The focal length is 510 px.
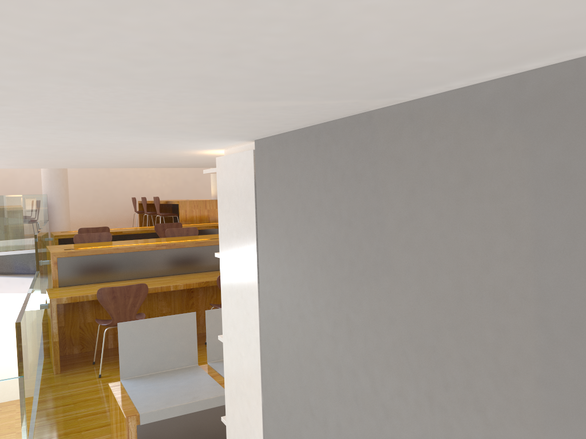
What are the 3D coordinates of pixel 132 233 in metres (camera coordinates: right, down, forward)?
(-2.24, 0.20, 7.08)

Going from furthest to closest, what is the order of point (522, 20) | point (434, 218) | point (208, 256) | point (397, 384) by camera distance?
1. point (208, 256)
2. point (397, 384)
3. point (434, 218)
4. point (522, 20)

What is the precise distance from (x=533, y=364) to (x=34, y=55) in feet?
2.61

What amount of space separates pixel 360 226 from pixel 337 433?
0.53m

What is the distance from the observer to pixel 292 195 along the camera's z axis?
1.40 m

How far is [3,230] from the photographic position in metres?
6.96

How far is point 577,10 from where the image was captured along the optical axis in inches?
19.4

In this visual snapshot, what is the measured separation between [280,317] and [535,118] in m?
0.97

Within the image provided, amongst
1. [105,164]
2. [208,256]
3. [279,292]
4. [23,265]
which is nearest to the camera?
[279,292]

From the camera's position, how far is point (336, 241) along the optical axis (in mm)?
1217

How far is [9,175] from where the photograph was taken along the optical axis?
10208 millimetres

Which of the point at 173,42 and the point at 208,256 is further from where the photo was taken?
the point at 208,256

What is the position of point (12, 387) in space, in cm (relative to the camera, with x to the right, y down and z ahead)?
(-140, 84, 254)

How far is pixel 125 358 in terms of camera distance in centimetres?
290

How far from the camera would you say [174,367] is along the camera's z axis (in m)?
3.04

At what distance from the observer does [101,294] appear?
12.8ft

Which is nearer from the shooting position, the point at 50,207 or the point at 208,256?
the point at 208,256

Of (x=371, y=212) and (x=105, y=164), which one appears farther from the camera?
(x=105, y=164)

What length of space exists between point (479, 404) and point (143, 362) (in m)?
2.46

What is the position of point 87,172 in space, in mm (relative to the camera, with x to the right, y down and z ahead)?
(-4419, -1014, 10900)

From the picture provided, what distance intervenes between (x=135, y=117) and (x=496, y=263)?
0.76m

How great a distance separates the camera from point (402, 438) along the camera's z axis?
1.04m

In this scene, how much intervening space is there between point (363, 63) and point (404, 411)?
2.32 ft
